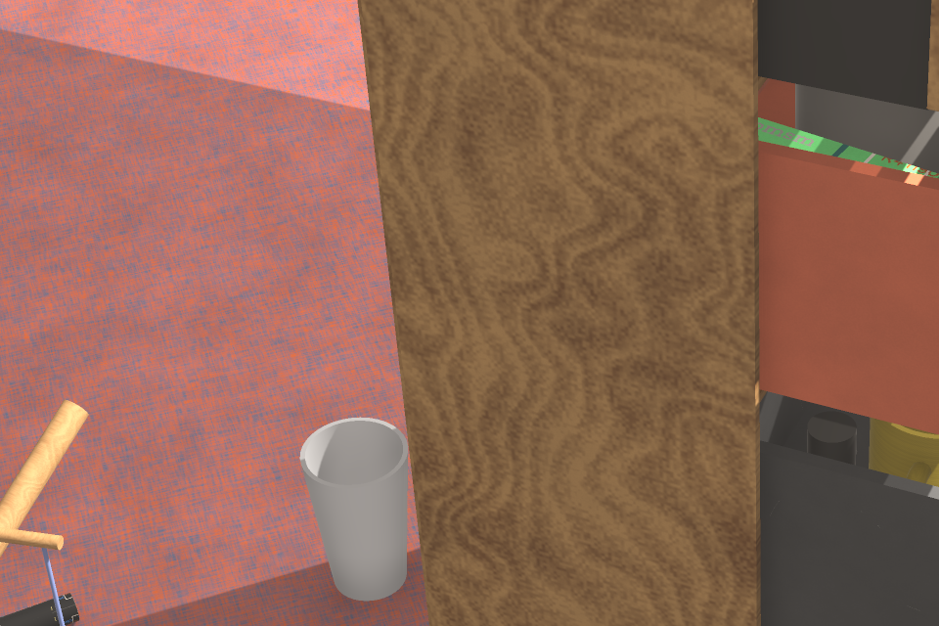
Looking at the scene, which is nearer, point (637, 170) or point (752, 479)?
point (637, 170)

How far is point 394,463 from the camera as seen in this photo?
155.7 cm

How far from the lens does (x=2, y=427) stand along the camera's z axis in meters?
1.735

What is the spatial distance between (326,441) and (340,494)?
0.178 ft

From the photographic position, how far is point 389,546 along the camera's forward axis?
154.8 cm

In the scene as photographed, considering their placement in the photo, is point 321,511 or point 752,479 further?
point 321,511

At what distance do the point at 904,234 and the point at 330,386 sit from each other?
2.384 ft

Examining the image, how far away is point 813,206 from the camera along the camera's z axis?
1093mm

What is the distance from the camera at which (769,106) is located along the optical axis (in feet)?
4.430

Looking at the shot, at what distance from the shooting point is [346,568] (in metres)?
1.557

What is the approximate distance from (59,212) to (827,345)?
0.935 m

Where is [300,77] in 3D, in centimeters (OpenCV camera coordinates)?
(-13.7, -19.1, 206.5)

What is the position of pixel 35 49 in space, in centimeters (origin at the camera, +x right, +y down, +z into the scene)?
(-36.3, -22.1, 213.1)

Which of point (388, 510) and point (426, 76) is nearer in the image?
point (426, 76)

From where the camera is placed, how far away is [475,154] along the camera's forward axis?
115.2 centimetres

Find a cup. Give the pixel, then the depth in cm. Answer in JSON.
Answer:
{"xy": [360, 503], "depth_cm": 151.4}

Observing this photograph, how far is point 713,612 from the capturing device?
1.256 meters

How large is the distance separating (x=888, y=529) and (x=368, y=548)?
44.3 cm
